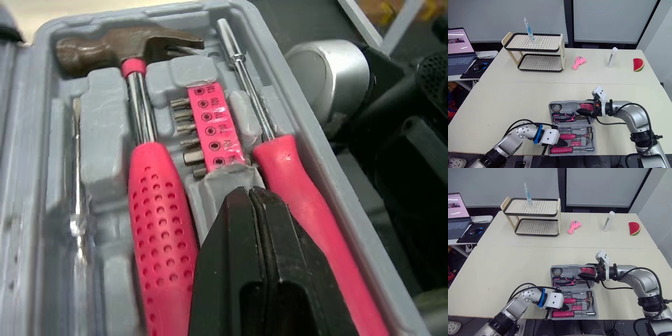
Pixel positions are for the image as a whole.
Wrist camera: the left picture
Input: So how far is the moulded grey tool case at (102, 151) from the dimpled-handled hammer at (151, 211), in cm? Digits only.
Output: 3.4
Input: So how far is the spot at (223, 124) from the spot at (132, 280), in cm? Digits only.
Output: 6.9
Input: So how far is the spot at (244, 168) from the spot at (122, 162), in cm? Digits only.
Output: 4.9
